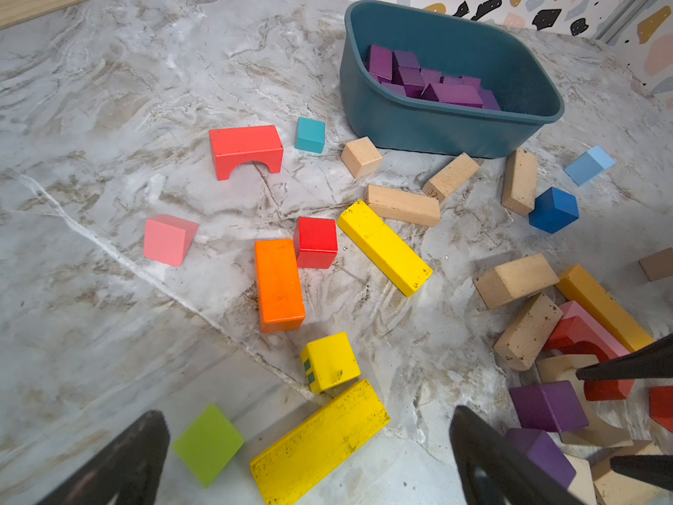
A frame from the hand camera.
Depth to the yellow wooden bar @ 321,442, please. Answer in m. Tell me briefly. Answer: From the viewpoint of this photo, the yellow wooden bar @ 321,442 is 0.168 m away.
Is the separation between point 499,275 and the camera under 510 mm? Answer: yes
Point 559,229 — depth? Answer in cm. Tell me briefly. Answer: Point 559,229 sits 33.2 cm from the camera.
